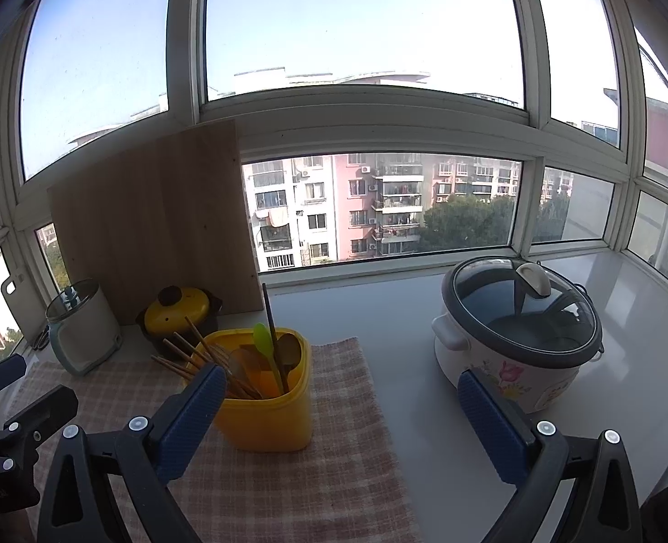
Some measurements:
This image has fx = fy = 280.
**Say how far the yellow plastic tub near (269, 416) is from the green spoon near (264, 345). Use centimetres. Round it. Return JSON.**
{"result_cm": 9}

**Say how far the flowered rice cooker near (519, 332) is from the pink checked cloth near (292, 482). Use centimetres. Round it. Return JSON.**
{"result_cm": 34}

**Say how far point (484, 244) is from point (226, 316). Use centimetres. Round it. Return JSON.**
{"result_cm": 76}

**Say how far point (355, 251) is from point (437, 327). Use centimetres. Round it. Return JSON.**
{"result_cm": 40}

